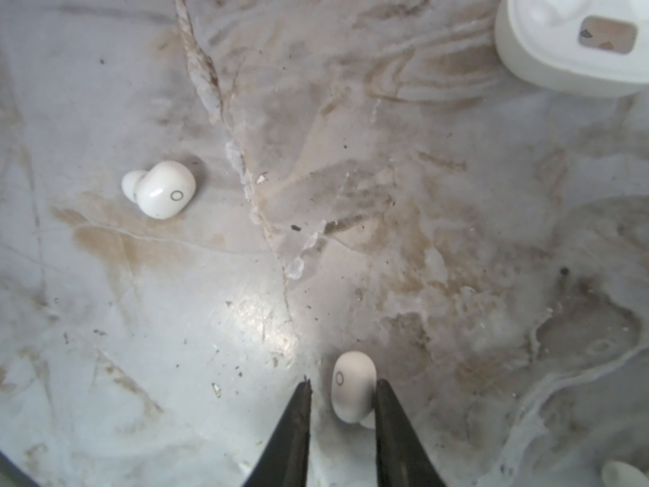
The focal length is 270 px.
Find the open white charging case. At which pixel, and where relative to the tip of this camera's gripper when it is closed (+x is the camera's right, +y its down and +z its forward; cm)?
(604, 42), offset (8.0, -10.6, -1.8)

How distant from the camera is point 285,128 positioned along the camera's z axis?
0.11m

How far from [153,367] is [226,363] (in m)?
0.03

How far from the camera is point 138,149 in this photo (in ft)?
0.39

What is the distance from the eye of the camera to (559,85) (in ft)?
0.28

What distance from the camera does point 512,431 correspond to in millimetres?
97

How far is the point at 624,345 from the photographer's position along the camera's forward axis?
0.299ft

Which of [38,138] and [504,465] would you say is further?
[38,138]

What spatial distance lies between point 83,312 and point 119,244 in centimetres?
3.1

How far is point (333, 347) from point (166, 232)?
0.264 ft

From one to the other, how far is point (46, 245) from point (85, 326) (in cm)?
3.6

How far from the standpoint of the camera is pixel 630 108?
0.09 metres

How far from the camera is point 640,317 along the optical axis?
90mm

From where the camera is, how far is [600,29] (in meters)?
0.08

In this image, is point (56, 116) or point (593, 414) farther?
point (56, 116)

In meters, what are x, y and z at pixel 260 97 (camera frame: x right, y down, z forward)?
(-0.025, -0.054, 0.110)

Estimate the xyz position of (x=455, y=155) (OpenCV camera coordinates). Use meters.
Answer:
(0.049, -0.031, 0.099)
